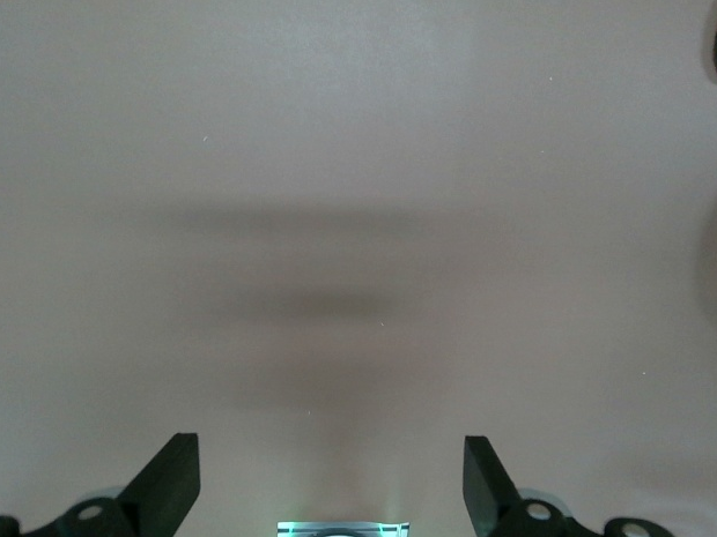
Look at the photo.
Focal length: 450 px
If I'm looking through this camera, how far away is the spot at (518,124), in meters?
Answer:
0.486 m
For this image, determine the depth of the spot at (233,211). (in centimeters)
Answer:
49.5 cm
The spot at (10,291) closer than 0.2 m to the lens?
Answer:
no
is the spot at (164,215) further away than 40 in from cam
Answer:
no
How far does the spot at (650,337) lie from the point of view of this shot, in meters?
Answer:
0.584 m
